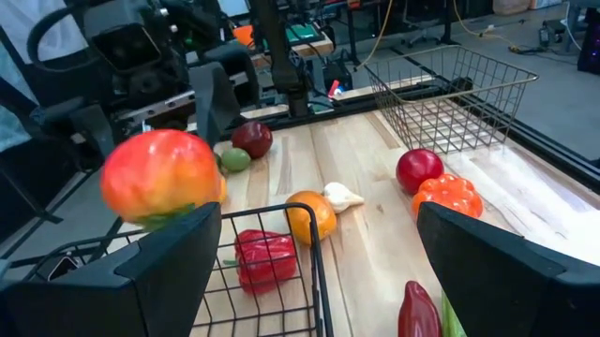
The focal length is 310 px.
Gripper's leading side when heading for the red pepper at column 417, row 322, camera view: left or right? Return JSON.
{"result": "right"}

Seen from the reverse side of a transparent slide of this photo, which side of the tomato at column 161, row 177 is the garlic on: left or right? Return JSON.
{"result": "left"}

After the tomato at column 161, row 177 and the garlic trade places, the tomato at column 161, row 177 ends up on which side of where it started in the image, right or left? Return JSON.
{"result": "right"}

